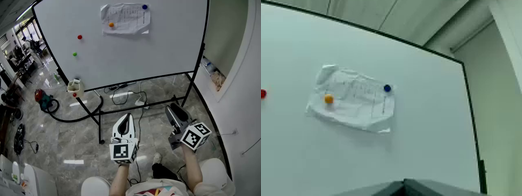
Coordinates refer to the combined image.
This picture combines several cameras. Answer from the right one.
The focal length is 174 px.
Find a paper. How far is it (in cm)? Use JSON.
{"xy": [351, 100], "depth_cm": 61.3}
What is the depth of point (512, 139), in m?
1.311
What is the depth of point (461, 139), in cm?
78.7
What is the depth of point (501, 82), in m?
1.491
